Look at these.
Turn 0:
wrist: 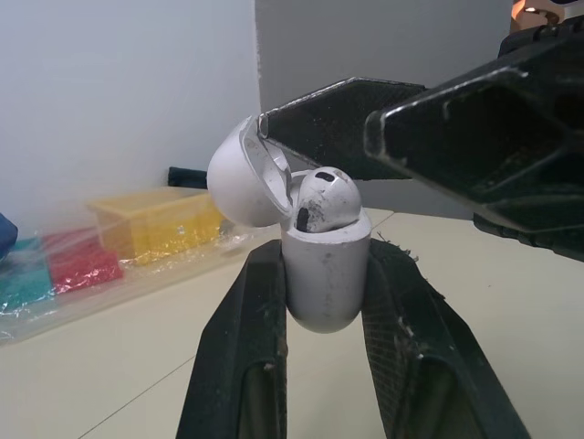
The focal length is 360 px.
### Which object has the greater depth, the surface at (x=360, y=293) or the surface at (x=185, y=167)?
surface at (x=185, y=167)

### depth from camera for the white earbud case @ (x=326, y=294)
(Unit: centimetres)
7.6

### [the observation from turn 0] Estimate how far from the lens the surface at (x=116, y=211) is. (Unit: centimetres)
47.5

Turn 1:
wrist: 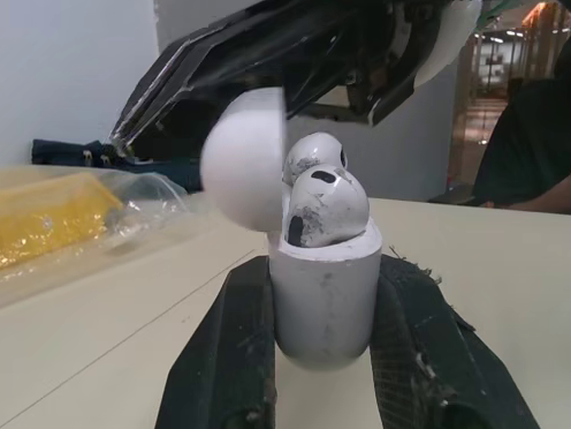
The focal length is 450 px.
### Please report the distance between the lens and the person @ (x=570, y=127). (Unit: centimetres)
92.0

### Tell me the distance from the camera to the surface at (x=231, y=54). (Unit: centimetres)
10.3

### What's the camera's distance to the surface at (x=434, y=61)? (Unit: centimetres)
14.5

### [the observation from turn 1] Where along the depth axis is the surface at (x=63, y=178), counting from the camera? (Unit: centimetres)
50.0

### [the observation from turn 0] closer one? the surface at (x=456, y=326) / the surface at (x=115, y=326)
surface at (x=456, y=326)

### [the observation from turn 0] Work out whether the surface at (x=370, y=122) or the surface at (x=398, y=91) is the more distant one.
surface at (x=398, y=91)

